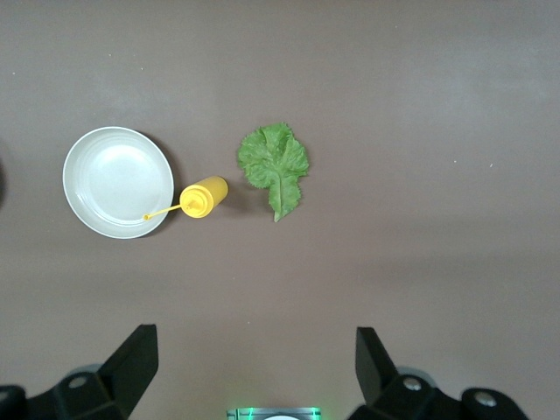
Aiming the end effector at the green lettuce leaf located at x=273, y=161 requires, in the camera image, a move up.
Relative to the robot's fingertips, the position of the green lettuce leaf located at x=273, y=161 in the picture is higher.
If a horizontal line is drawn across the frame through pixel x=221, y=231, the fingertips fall below it.
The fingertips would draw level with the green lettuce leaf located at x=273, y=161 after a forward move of 17.3 inches.
